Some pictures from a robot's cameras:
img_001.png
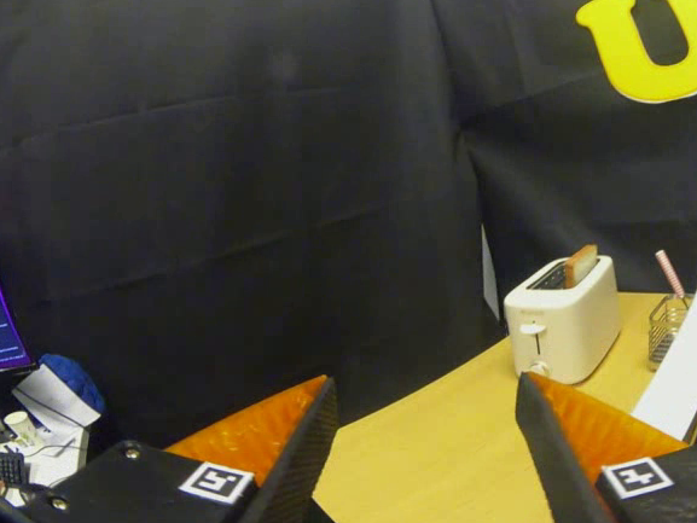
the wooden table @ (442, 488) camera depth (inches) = 14.5
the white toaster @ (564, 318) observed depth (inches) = 17.2
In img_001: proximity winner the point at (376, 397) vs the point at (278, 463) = point at (278, 463)
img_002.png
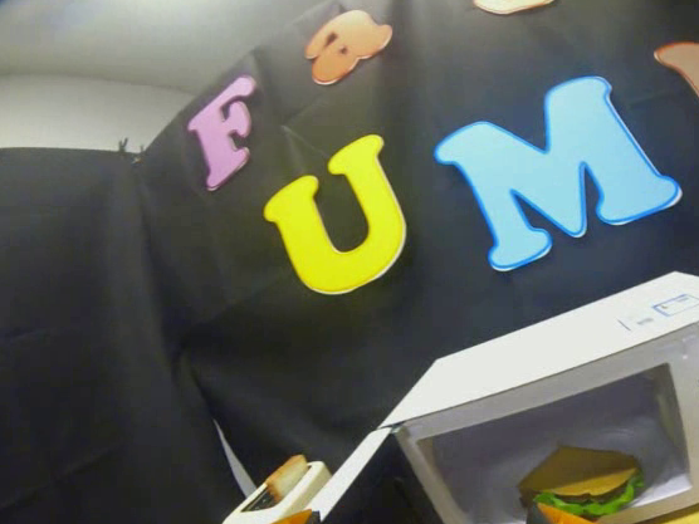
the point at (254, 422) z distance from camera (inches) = 36.7
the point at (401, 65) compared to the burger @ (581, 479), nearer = burger @ (581, 479)
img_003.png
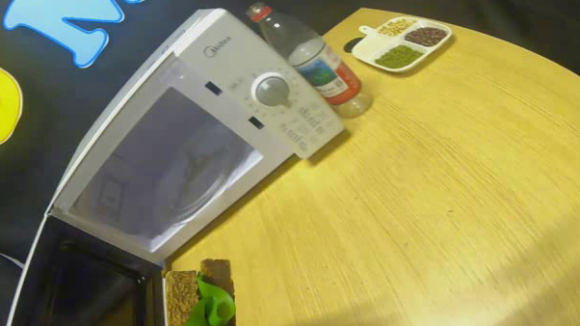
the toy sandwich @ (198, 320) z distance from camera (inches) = 4.1
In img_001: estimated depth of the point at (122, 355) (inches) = 28.7
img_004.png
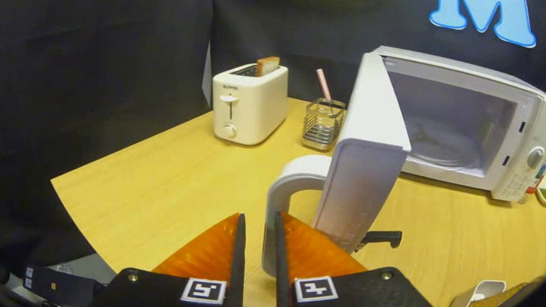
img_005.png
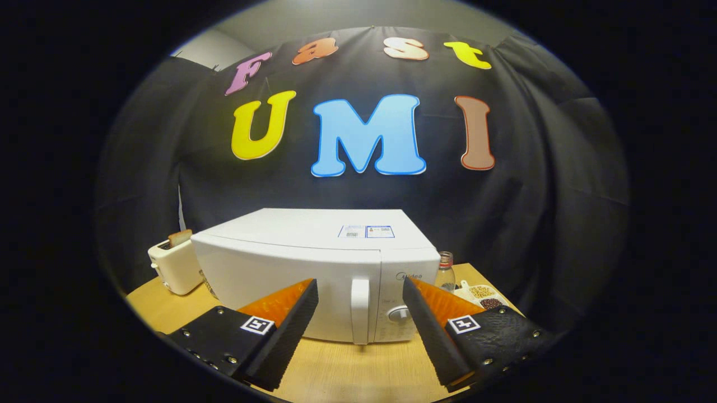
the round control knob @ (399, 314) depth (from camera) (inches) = 7.7
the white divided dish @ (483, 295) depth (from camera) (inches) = 13.1
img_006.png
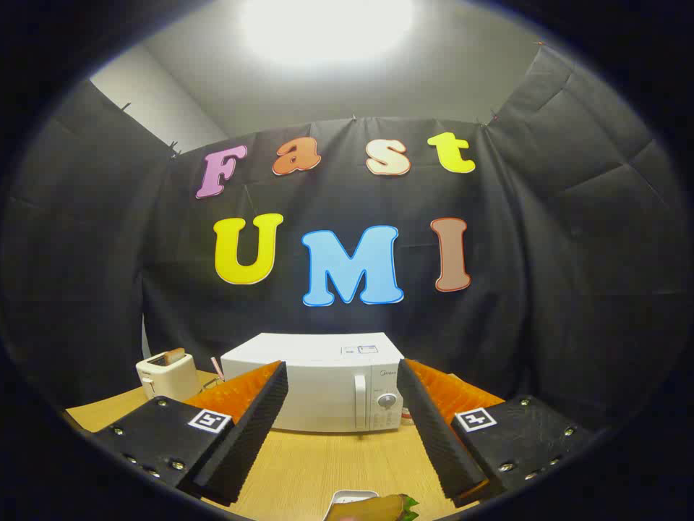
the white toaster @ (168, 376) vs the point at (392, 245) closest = white toaster @ (168, 376)
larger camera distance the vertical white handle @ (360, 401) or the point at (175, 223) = point at (175, 223)
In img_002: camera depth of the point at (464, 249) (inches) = 27.5
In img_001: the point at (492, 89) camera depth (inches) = 35.2
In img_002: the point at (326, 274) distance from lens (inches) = 33.4
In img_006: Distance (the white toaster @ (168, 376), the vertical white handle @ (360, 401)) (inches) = 19.9
